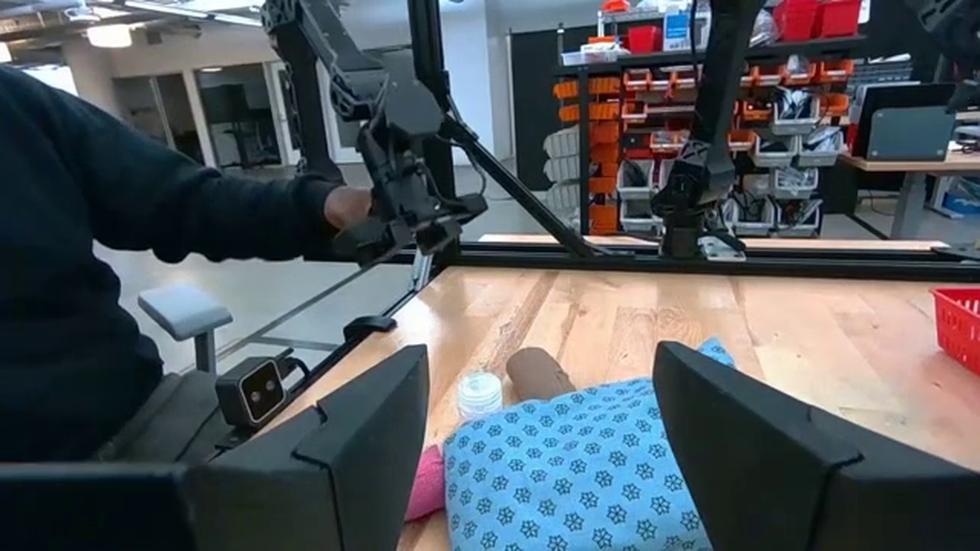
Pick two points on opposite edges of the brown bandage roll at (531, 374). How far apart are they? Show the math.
Real size ~ 4.2 cm
Endpoints: (512, 381), (559, 366)
Apparent size = sqrt((559 - 512)**2 + (381 - 366)**2) = 49 px
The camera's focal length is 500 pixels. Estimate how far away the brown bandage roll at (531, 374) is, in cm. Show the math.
Depth = focal length * real size / apparent size = 500 * 4.2 / 49 = 42.9 cm
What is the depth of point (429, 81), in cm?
70.6
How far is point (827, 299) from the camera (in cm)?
58.4
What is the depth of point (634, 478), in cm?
26.5
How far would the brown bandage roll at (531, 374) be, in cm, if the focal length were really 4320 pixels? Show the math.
Depth = focal length * real size / apparent size = 4320 * 4.2 / 49 = 370.3 cm
